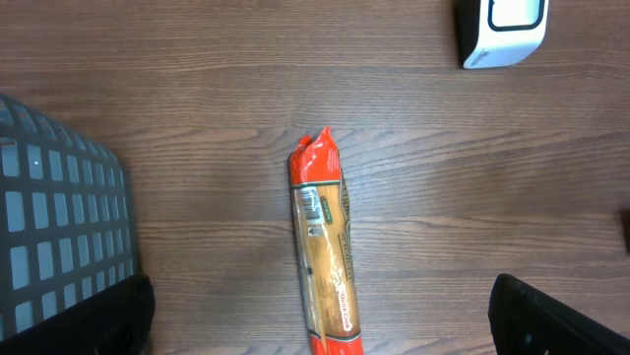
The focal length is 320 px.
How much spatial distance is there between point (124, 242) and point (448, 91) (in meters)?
0.458

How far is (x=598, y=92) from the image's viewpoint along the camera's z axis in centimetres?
47.1

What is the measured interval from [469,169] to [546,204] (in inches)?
4.93

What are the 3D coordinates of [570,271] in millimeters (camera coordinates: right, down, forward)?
(358, 132, 448)

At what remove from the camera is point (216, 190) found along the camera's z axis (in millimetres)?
421

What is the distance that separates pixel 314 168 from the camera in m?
0.375

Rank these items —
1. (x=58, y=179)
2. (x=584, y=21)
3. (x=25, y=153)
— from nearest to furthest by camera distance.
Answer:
(x=25, y=153) < (x=58, y=179) < (x=584, y=21)

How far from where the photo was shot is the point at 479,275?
1.439 ft

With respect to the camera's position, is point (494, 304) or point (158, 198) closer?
point (494, 304)

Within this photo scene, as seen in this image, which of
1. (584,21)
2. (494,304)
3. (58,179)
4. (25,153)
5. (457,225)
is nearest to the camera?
(494,304)

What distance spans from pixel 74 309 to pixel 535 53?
0.588 m

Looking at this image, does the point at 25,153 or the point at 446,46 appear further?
the point at 446,46

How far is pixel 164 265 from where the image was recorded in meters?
0.410

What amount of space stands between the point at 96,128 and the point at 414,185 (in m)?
0.432

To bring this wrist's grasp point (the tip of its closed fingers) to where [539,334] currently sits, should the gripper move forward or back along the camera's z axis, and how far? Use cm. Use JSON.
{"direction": "back", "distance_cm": 2.5}

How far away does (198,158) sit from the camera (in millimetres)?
423

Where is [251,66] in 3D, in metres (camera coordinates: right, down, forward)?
(-0.091, -0.153, 0.437)

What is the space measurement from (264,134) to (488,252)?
1.147 feet

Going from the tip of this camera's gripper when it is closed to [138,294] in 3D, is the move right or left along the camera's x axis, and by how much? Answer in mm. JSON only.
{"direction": "left", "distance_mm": 49}

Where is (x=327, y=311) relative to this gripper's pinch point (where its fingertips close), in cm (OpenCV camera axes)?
(1.2, 12.3, 28.4)

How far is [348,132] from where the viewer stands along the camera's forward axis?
44.0 cm

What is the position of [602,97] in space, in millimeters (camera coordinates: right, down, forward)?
(424, -121, 471)

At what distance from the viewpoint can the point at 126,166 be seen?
0.416 meters

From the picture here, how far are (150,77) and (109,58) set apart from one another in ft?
0.195

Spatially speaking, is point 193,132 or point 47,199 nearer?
point 47,199

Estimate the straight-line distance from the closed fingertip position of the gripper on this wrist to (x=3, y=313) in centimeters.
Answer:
20.4

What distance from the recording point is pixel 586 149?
0.463 m
